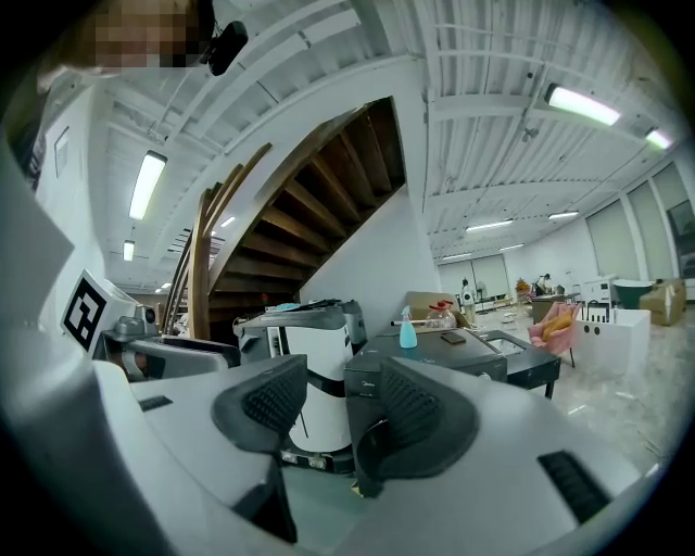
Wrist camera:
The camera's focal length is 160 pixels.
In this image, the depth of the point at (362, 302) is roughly 6.9 ft.
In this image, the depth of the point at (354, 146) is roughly 4.1 ft.
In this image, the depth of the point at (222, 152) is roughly 3.2 ft.
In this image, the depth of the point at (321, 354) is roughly 2.6 ft.
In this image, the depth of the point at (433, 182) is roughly 7.1 ft.
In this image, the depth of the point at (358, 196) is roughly 5.9 ft.
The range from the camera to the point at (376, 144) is 4.1 ft.
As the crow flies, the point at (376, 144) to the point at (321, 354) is 5.6 ft.
